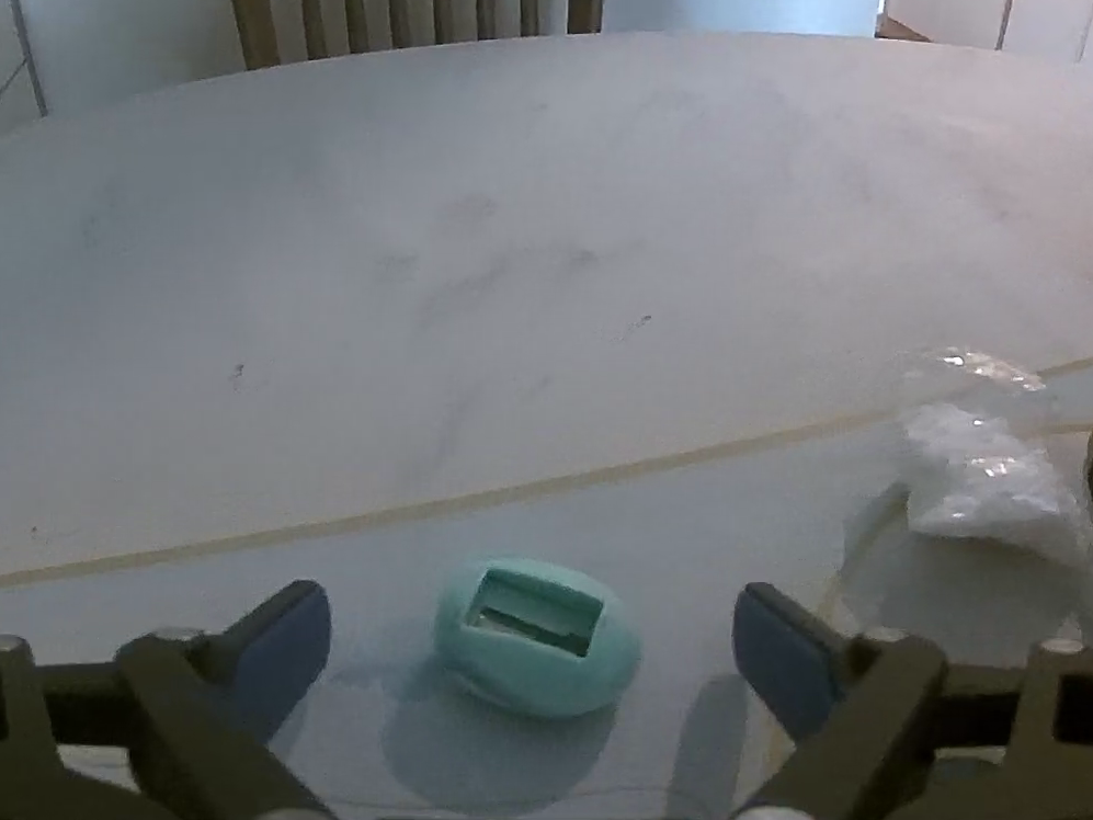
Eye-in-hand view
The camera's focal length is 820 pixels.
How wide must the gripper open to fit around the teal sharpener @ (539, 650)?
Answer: ~39mm
